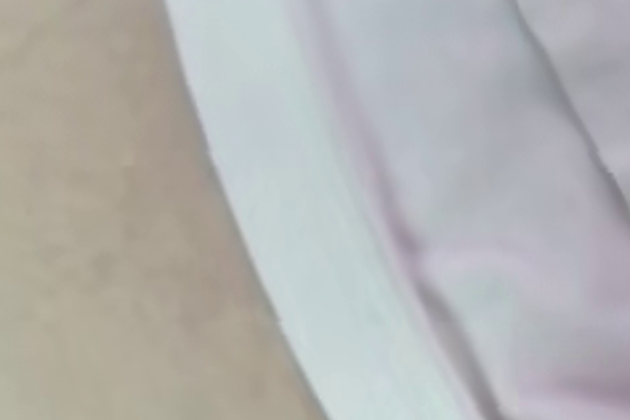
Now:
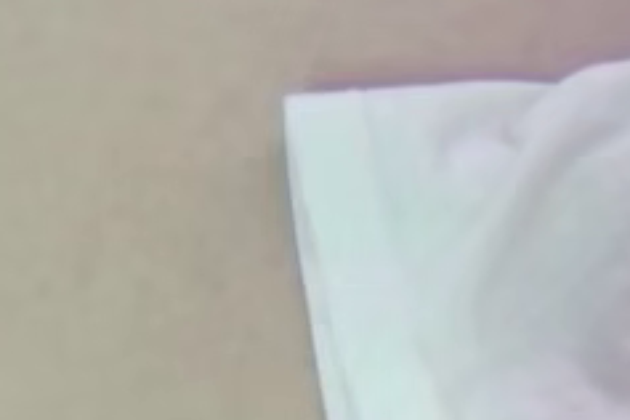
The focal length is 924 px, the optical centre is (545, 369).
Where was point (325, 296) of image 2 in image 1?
out of view
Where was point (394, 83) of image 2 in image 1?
out of view
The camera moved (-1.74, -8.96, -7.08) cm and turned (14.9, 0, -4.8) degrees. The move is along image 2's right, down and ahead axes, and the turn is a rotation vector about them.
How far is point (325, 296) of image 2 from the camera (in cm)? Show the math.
Match in image 1: out of view, so can't triangulate
Depth by eye ~ 23.2 cm
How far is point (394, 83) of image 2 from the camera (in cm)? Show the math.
Match in image 1: out of view, so can't triangulate
Depth by eye ~ 24.9 cm
